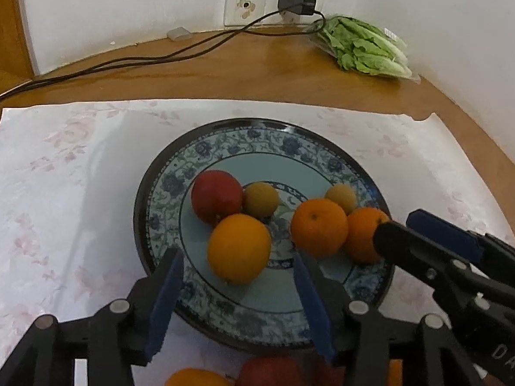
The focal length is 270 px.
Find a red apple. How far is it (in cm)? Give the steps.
Location: (217, 193)
Endpoints: (192, 206), (239, 183)
Size in pixels = √((239 − 192)² + (206 − 183)²) = 52 px
Real size ≈ 3.1 cm
Depth = focal length × real size ÷ size in pixels = 270 × 3.1 ÷ 52 = 16.1 cm
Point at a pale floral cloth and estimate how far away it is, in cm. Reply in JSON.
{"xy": [39, 236], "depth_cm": 14.3}
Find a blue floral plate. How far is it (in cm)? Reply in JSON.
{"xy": [260, 318], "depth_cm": 13.1}
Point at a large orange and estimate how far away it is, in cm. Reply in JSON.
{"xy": [318, 222], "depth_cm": 14.4}
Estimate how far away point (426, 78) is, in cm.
49.6
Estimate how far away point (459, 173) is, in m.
0.249
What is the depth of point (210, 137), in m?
0.202
